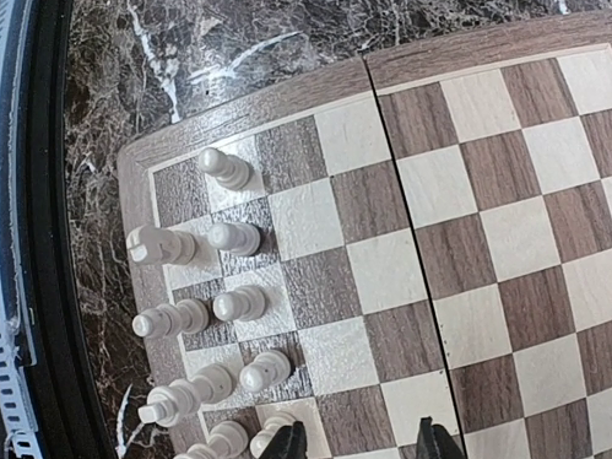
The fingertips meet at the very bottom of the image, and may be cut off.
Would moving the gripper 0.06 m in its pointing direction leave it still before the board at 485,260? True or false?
True
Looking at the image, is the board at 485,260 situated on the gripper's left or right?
Right
